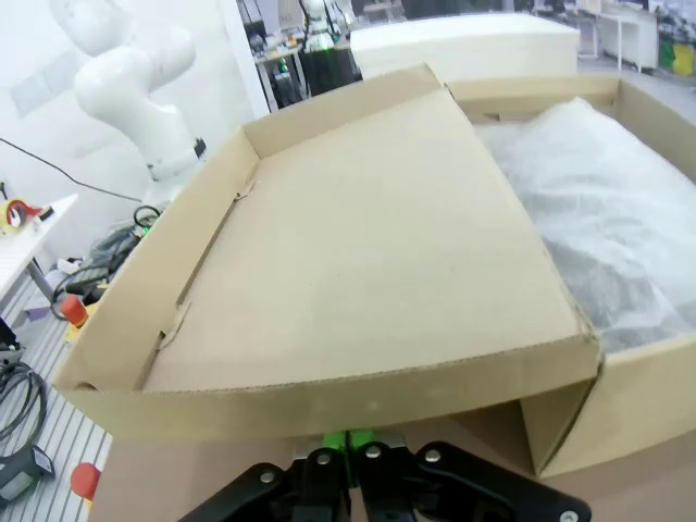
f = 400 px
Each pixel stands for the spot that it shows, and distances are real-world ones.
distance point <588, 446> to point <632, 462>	2 inches
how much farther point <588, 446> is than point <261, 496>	2 inches
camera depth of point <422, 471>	3 inches
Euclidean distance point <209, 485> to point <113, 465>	4 inches
